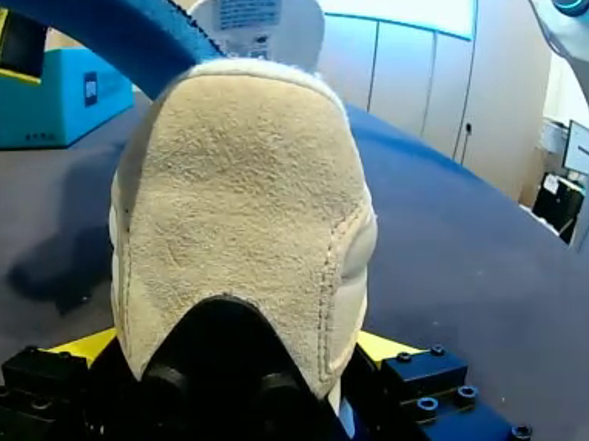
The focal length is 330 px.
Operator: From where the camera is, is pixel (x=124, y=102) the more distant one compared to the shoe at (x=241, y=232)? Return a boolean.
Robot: true
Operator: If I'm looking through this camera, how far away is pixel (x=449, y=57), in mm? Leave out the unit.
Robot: 1979
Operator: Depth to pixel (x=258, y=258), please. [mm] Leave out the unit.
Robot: 62
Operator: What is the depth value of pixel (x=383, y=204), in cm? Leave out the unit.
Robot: 32.5
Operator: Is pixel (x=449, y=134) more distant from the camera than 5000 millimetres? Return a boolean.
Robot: false
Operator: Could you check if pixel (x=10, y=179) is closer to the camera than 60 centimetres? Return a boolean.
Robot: true
